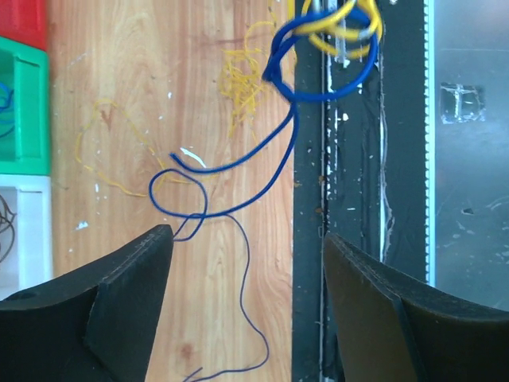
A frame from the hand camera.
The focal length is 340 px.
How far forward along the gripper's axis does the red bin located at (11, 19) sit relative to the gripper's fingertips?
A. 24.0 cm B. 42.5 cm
A
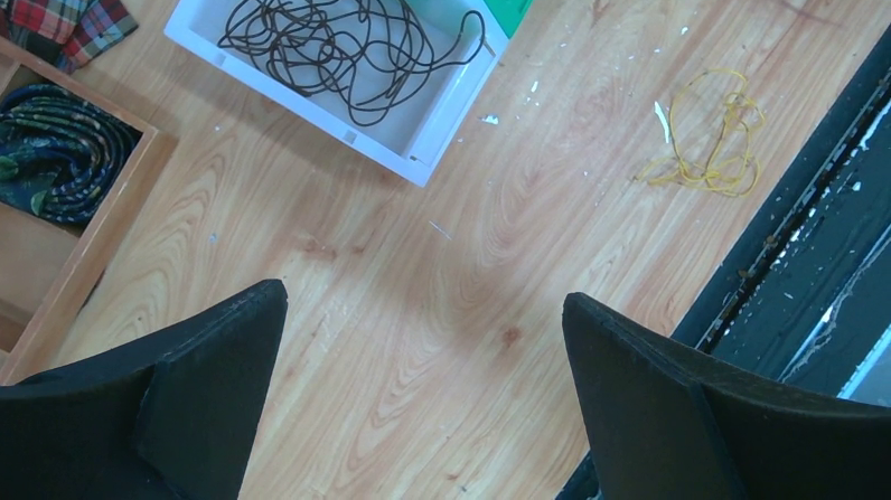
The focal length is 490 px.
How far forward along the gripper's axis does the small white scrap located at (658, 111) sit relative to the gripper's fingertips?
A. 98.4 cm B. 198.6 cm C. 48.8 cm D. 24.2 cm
D
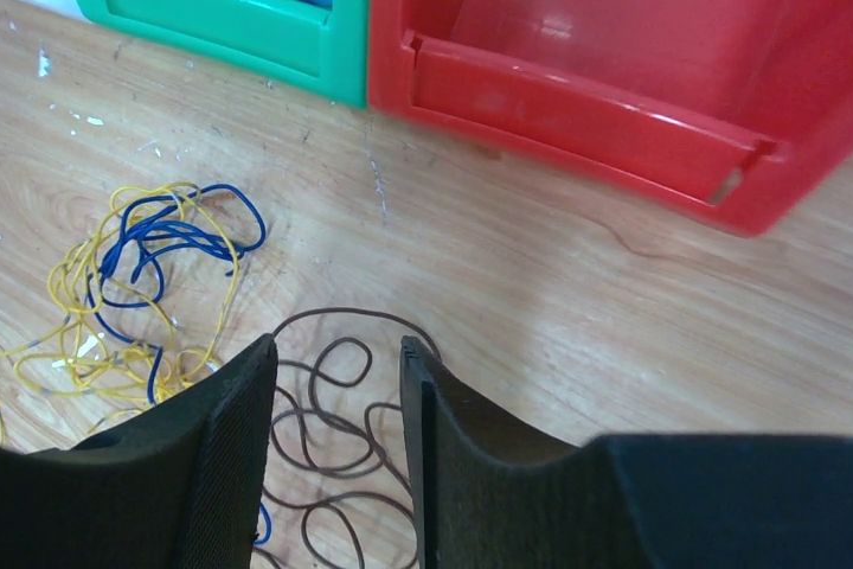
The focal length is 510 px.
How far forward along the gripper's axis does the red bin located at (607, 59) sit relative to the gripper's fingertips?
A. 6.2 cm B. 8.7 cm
B
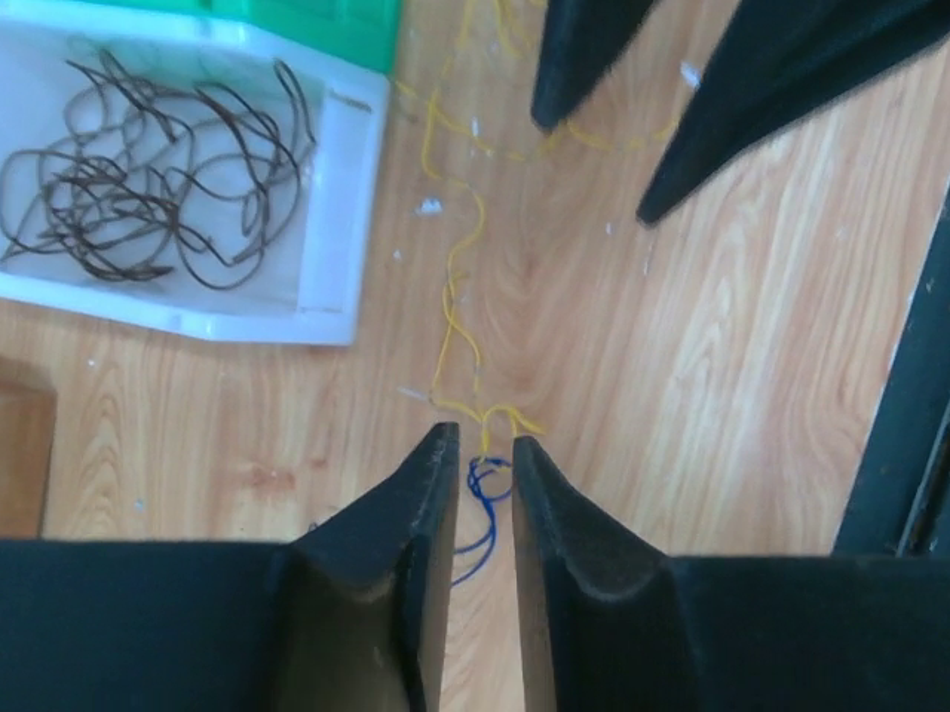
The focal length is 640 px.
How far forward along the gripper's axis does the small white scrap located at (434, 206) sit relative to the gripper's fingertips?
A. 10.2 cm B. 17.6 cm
B
